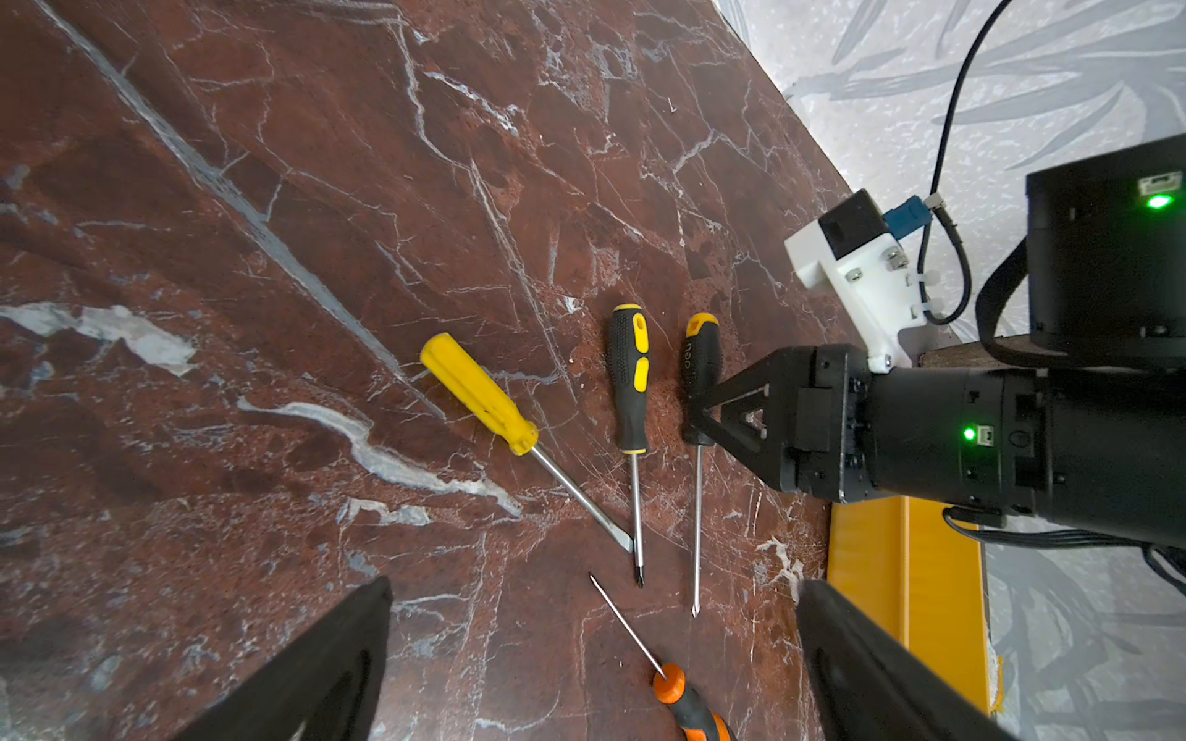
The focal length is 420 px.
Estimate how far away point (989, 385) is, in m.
0.165
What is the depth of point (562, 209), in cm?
26.0
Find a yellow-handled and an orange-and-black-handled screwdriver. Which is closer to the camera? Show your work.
Yellow-handled: at (451, 364), depth ≈ 18.6 cm
Orange-and-black-handled screwdriver: at (681, 696), depth ≈ 23.3 cm
Comparison: 18.6 < 23.3
Closer to the camera: yellow-handled
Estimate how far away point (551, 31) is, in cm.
27.9
